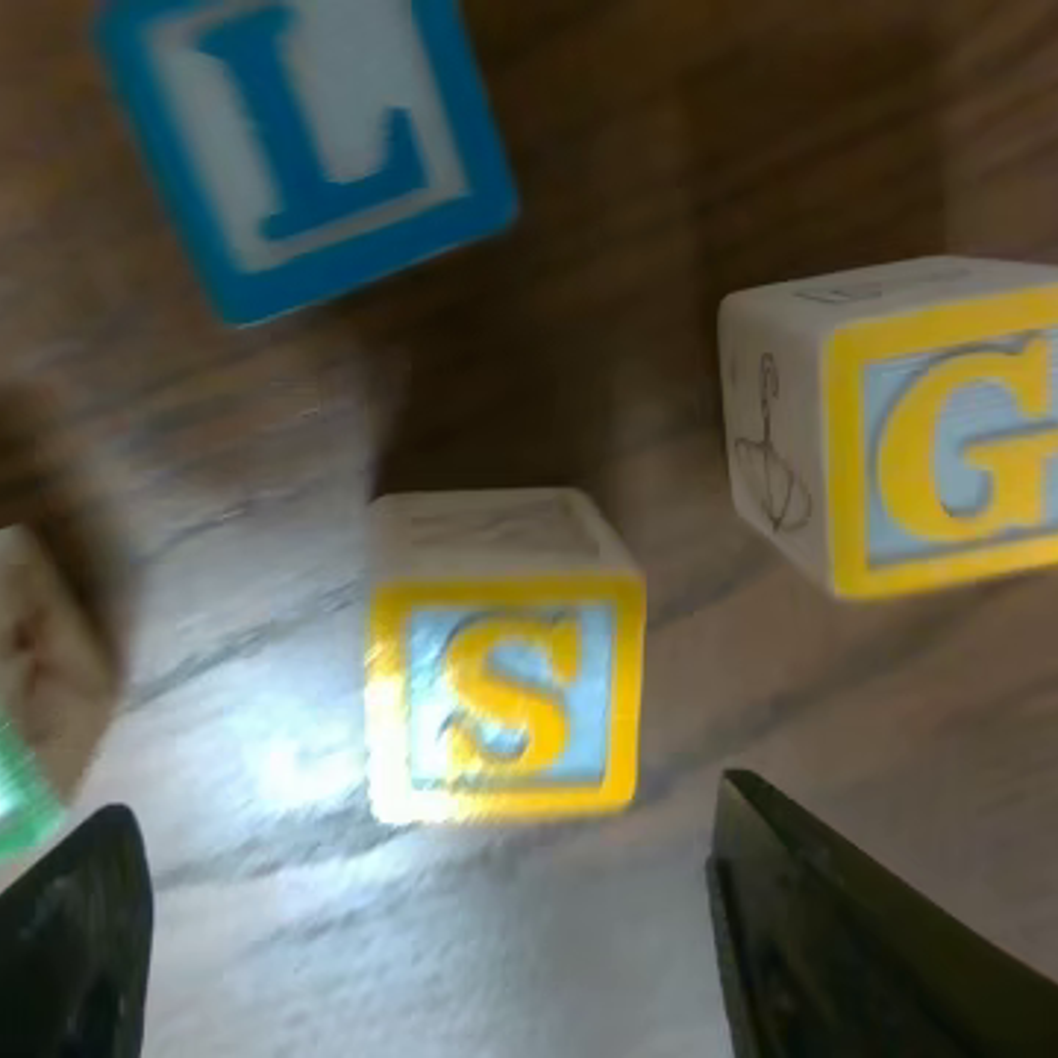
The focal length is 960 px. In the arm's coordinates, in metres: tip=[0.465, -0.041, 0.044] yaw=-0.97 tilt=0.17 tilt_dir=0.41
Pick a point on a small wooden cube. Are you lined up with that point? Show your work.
Small wooden cube: pixel (506, 636)
Where the gripper would land: (397, 799)
Error right in the image ≈ 0.012 m
Error up in the image ≈ 0.020 m
Image right, in the arm's axes = (cos(yaw), sin(yaw)) = (cos(-0.97), sin(-0.97)) = (0.565, -0.825)
Image up, in the arm's axes = (-sin(yaw), cos(yaw)) = (0.825, 0.565)
Move = error right × image right + error up × image up = 0.012 × (0.565, -0.825) + 0.020 × (0.825, 0.565) = (0.023, 0.001) m
Target = tip + move = (0.465, -0.041) + (0.023, 0.001) = (0.488, -0.040) m
Distance to move = √(0.023² + 0.001²) = 0.023 m
Lined up (within 0.02 m)? 0.023 ≥ 0.02, so no
